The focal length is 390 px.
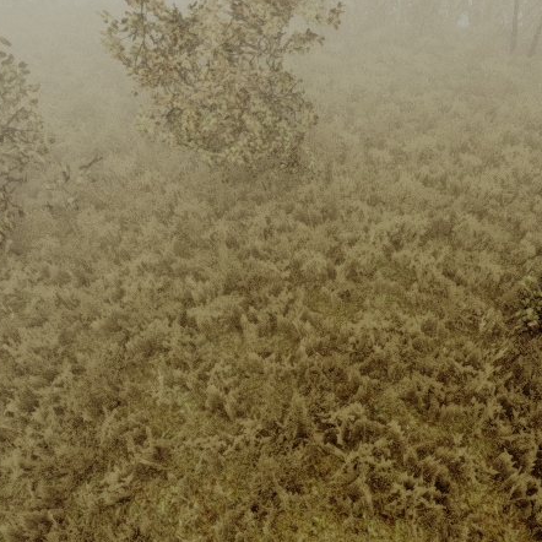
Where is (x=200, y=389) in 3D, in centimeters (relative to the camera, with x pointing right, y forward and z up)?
(-86, 508, -149)

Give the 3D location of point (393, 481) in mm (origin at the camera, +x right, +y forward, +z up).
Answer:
(1360, 4215, -2326)

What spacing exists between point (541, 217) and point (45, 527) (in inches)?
325

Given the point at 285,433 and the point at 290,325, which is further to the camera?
the point at 290,325

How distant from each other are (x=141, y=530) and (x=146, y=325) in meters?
2.48

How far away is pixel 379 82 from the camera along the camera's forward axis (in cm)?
1050

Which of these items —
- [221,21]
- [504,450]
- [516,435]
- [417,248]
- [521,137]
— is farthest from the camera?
[521,137]

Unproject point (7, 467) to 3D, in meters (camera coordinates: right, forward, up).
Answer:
(-2.74, 4.52, -2.08)

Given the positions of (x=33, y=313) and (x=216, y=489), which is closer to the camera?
(x=216, y=489)

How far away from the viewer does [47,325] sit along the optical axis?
598 cm

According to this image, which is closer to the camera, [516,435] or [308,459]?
[516,435]

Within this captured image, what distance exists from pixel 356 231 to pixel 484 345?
9.07ft

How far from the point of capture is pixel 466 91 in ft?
32.4

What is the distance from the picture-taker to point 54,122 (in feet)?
33.5

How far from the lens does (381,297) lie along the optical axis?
5831 millimetres

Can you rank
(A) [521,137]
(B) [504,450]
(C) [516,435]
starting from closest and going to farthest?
(C) [516,435] → (B) [504,450] → (A) [521,137]

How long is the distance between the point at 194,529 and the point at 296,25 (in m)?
16.0

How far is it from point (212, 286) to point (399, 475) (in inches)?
144

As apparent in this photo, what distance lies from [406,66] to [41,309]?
37.3ft

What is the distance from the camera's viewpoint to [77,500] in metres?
4.40

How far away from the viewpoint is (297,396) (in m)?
4.33

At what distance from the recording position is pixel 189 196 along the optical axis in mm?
7796

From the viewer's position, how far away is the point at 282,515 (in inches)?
164
